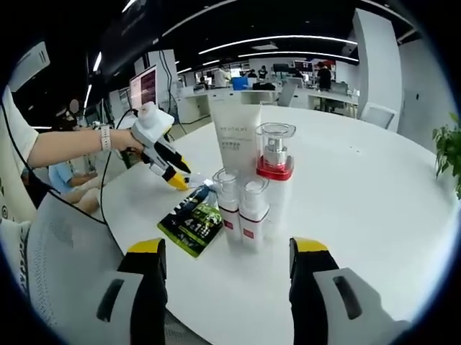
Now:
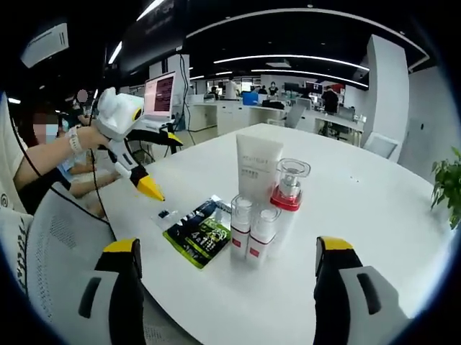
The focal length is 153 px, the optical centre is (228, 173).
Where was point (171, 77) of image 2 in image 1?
[153, 71]
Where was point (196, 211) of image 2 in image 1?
[189, 198]
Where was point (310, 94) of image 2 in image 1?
[300, 73]
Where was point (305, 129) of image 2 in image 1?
[298, 107]
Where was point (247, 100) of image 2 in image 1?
[237, 86]
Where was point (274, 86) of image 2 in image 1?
[264, 70]
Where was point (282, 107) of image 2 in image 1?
[273, 88]
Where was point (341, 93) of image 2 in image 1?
[332, 69]
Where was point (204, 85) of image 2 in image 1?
[193, 77]
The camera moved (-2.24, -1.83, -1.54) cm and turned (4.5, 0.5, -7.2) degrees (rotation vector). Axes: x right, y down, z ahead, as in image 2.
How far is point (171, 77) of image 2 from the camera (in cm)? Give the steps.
In image 1: (153, 71)
Lens distortion: too large to triangulate
Depth by eye ~ 55.3 cm
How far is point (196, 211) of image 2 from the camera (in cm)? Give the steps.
In image 1: (189, 198)
Lens distortion: small
Corrected for the turn = (189, 198) rotated by (-4.5, -0.5, 7.2) degrees = (183, 205)
Disparity in x = 183 - 196 = -13 px
Pixels from centre = 183 - 228 = -45 px
Depth = (focal length * move right - pixels from centre * move ahead) / disparity = (153 * (-2.24) - (-45) * (-1.54)) / (-13) = (-342.72 - 69.3) / (-13) = -412.02 / (-13) = 31.7 cm
